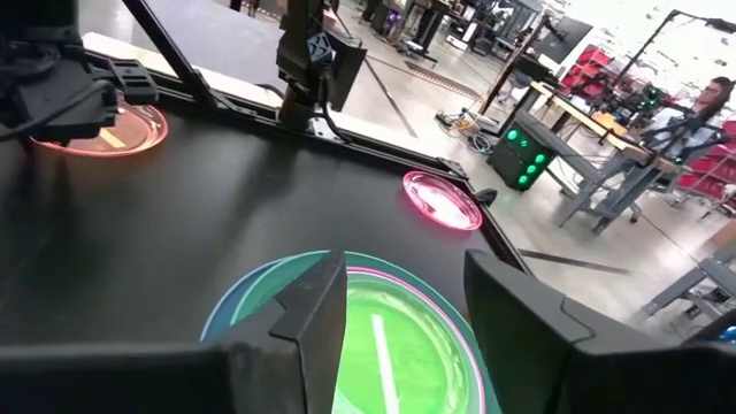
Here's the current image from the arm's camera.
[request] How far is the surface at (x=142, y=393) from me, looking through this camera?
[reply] 3.5 cm
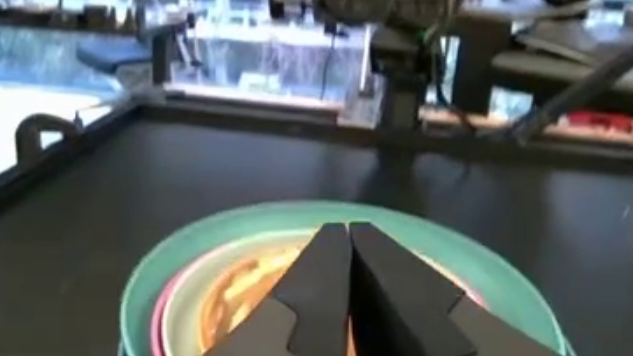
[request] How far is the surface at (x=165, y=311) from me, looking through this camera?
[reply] 32.6 cm
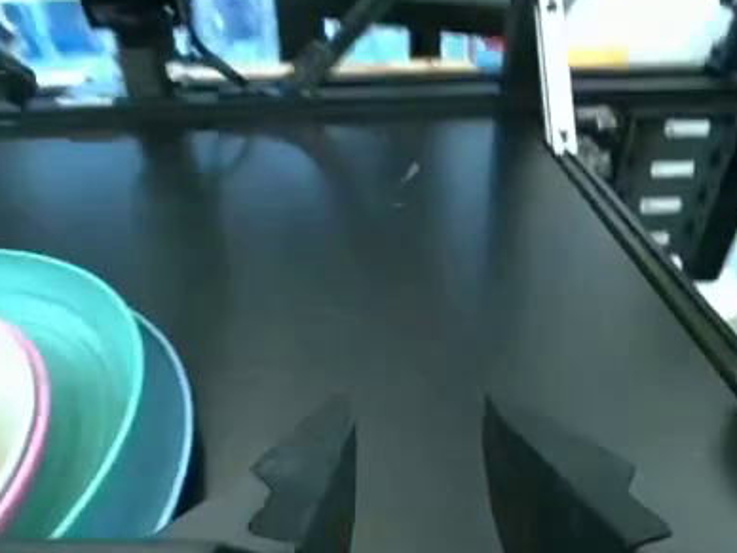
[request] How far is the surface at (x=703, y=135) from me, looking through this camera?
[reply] 63.8 cm
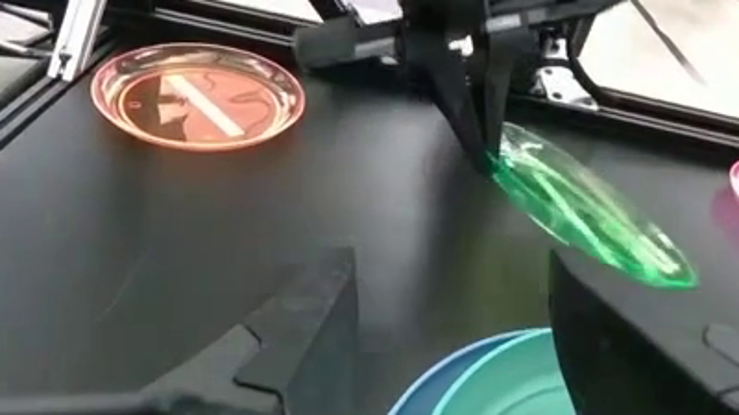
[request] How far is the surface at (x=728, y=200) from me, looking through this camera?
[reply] 49.7 cm
